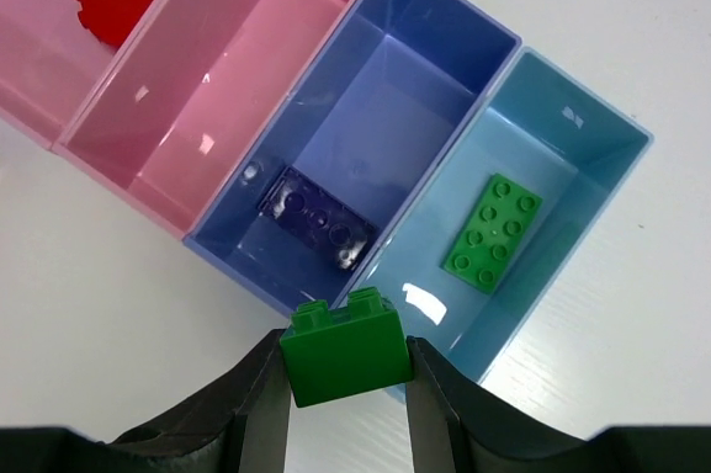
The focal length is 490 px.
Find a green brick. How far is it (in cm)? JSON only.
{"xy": [345, 350], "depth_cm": 12.4}
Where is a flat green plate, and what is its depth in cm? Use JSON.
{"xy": [493, 234], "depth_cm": 27.4}
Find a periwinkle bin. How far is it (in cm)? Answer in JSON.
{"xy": [434, 48], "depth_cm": 27.1}
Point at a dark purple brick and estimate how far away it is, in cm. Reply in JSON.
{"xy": [318, 221], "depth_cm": 28.1}
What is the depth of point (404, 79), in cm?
28.7
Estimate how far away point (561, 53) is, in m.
0.292
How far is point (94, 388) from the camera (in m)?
0.291
